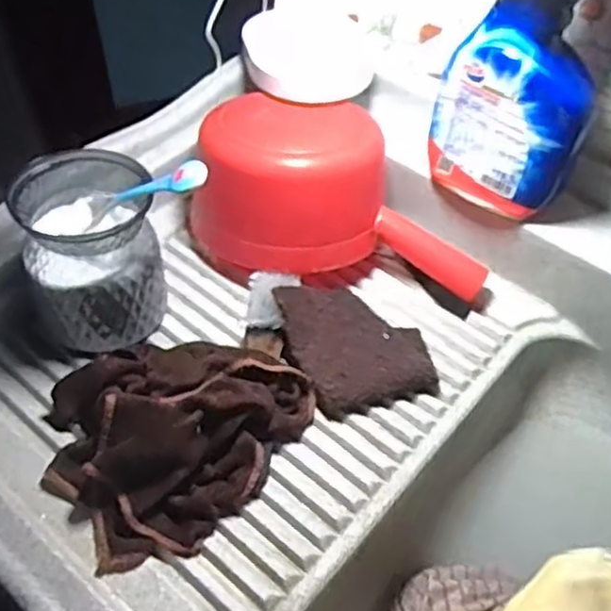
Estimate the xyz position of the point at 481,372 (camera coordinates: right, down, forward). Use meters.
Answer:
(0.148, 0.057, 0.577)

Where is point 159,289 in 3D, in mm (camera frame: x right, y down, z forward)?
(-115, -12, 540)

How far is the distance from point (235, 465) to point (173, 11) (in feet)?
3.831

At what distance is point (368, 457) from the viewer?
0.511 metres

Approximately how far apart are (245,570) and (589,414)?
384mm

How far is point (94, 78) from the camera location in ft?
5.266

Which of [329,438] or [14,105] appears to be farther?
[14,105]

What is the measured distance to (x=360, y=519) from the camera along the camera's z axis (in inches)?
18.69

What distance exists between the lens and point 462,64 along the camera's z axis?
0.553m

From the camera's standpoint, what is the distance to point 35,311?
0.542m

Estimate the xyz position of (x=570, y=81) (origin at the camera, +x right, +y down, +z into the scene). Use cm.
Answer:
(20.4, -17.2, 52.6)

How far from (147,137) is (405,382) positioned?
0.325 meters

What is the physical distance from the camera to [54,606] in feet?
1.261

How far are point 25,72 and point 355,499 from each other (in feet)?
4.340

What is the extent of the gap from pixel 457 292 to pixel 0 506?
0.401 metres

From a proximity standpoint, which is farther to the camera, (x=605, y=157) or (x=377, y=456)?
(x=605, y=157)

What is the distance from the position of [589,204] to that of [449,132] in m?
0.152

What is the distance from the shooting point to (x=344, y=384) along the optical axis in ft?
1.736

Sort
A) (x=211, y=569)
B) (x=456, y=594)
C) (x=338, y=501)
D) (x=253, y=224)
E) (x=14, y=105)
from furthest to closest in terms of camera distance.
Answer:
(x=14, y=105), (x=253, y=224), (x=456, y=594), (x=338, y=501), (x=211, y=569)

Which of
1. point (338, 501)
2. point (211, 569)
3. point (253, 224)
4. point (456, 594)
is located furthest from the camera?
point (253, 224)

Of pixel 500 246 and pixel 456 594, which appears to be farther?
pixel 500 246

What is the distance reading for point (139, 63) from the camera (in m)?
1.367

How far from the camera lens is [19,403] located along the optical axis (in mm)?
498
